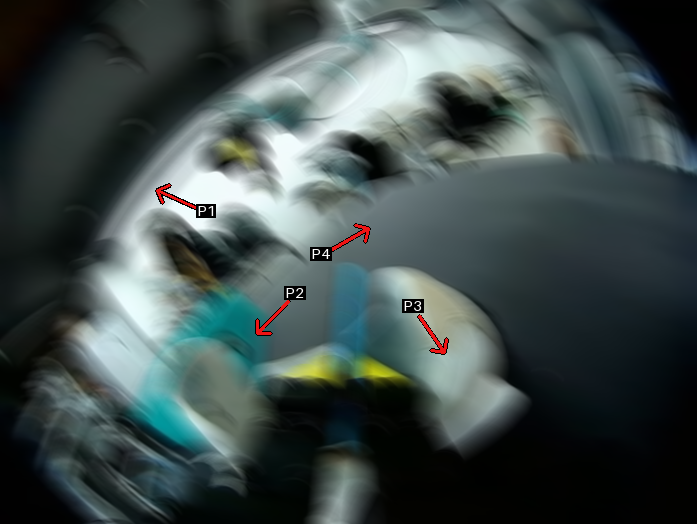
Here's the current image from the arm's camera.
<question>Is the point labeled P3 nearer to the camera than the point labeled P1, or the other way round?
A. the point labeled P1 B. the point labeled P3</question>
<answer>B</answer>
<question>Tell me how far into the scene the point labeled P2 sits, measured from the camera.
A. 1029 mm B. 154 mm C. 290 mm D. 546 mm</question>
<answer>D</answer>
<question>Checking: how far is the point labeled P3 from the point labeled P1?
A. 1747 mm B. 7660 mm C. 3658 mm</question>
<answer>C</answer>
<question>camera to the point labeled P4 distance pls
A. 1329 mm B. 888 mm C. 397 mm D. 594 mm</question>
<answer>D</answer>
